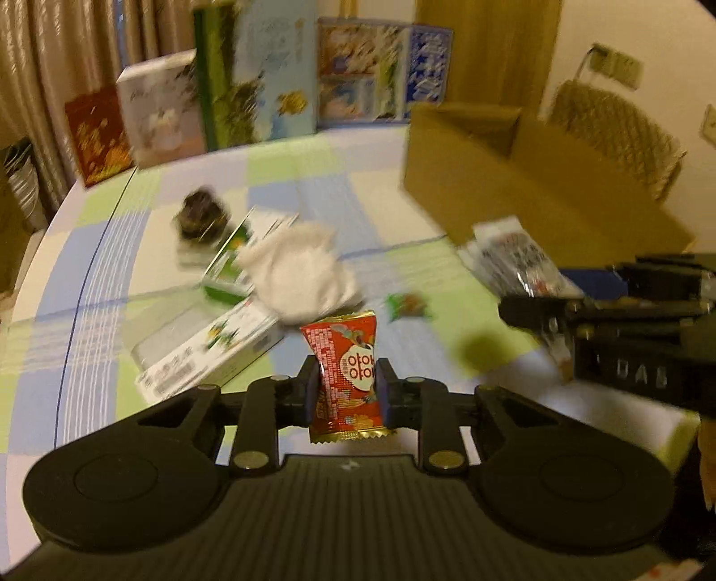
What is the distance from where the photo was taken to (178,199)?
422 millimetres

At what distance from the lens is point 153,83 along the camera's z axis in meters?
0.388

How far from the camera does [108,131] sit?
0.412 m

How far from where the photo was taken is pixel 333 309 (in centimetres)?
27.9

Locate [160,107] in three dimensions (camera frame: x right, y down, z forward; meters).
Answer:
(-0.304, -0.284, 0.423)

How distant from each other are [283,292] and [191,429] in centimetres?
20.1

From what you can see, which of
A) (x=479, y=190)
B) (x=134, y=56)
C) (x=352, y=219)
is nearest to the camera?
(x=479, y=190)

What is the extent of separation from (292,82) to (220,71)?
0.409 feet

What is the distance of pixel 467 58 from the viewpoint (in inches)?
25.57

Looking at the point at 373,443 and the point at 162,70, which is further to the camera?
the point at 162,70

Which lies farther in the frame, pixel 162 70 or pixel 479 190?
pixel 162 70

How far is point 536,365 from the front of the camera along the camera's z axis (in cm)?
26.6

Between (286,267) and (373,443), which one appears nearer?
(373,443)

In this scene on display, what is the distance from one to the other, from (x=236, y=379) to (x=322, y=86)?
53.0 cm

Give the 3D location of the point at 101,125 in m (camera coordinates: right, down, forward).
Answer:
(-0.414, -0.264, 0.397)

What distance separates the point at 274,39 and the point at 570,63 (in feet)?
2.736

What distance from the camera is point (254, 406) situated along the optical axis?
0.281 feet

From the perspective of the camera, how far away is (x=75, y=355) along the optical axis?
0.800 feet

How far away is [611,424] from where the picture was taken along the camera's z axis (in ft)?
0.710

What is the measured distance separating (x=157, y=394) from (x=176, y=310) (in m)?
0.107

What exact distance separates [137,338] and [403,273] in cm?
27.4

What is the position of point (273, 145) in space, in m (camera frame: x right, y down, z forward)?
(-0.133, -0.244, 0.545)

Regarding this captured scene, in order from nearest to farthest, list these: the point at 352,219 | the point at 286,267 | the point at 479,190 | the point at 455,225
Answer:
the point at 286,267
the point at 479,190
the point at 455,225
the point at 352,219
